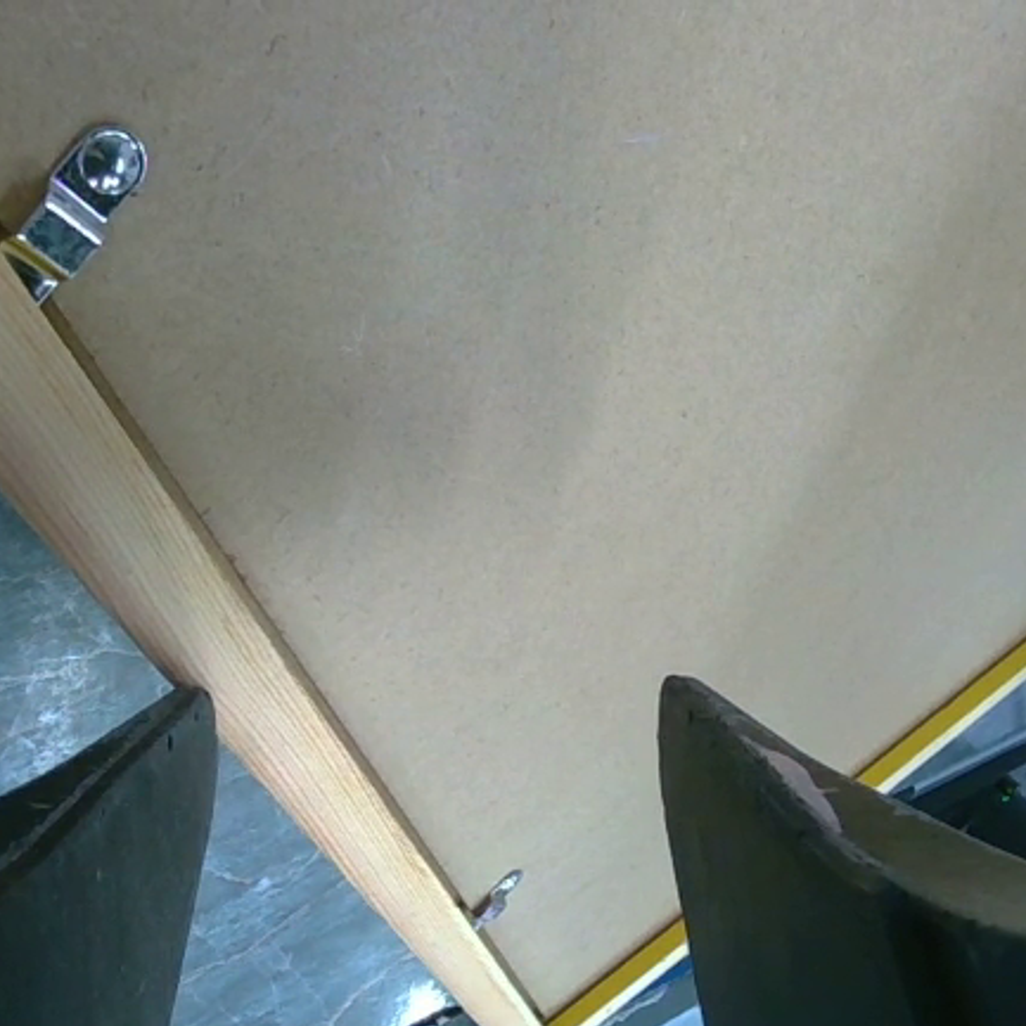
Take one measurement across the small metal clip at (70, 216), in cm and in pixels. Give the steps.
Actual span ≈ 2.0 cm
Opposite edges: (24, 281), (131, 133)
Span in pixels = √((131 - 24)² + (281 - 133)²) = 183 px
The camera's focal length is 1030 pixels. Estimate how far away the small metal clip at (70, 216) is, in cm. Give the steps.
Depth = focal length · actual span / span in pixels = 1030 · 2.0 / 183 = 11.3 cm
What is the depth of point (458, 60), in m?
0.126
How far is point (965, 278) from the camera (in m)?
0.217
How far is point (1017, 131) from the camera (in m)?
0.195
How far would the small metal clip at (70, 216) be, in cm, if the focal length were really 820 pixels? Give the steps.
Depth = focal length · actual span / span in pixels = 820 · 2.0 / 183 = 9.0 cm
